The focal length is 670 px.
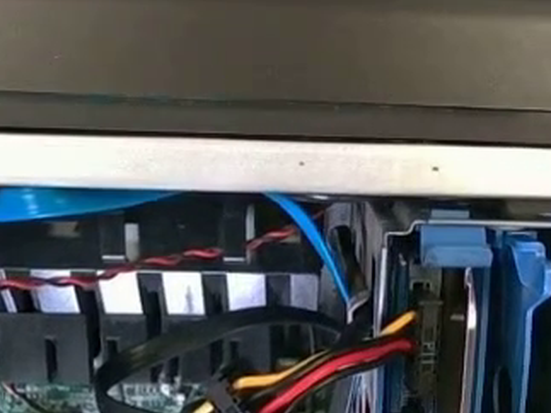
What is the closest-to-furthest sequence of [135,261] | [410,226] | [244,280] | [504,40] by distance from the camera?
[504,40] → [410,226] → [135,261] → [244,280]

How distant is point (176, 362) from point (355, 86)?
0.135m

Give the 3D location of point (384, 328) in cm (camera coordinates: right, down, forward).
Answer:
(2.8, 3.1, 16.7)

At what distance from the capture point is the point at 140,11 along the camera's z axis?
141mm

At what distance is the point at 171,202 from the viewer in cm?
21.5

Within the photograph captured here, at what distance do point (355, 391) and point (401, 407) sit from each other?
53 millimetres

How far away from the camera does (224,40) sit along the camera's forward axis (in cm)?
14.0

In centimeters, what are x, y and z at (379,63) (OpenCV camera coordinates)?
(2.2, -2.9, 13.9)

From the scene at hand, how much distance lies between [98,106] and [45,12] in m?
0.020

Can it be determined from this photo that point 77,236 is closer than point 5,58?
No

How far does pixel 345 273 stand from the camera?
0.219m

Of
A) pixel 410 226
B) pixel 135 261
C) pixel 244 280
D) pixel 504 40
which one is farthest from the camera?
pixel 244 280

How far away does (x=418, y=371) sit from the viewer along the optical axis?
0.534 feet

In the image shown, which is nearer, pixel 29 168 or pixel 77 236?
pixel 29 168

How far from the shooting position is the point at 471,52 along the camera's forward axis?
0.137m

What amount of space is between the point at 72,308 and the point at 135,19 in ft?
0.397

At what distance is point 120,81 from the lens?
14.2 cm

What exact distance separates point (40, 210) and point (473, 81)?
0.099 metres

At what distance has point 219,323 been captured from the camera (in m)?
0.222

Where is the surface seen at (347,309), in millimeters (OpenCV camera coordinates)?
(24, 34, 219)

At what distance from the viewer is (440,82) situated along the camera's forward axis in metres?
0.138

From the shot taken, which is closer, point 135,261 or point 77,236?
point 135,261

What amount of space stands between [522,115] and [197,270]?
11.4cm
